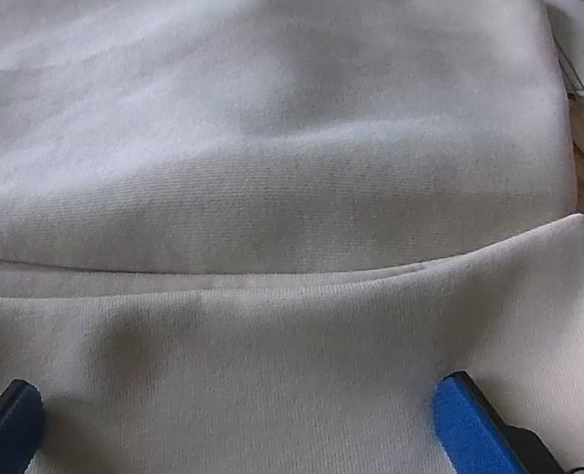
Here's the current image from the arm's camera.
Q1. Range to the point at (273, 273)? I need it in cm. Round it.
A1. About 12 cm from the camera.

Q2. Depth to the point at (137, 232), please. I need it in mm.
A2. Somewhere near 119 mm.

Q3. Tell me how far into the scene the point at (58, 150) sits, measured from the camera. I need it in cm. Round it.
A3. Its depth is about 14 cm.

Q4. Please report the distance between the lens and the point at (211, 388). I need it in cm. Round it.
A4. I'd estimate 11 cm.

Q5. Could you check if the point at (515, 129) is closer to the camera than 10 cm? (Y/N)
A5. N.

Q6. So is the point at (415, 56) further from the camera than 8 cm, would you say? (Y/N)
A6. Y.

